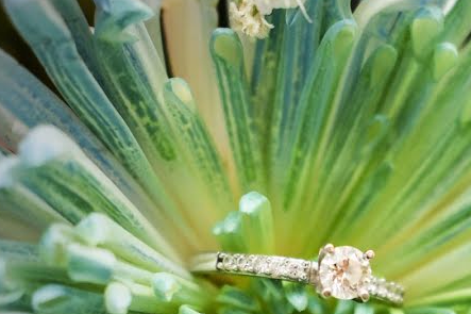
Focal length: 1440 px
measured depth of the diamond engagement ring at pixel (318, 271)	13.0 centimeters
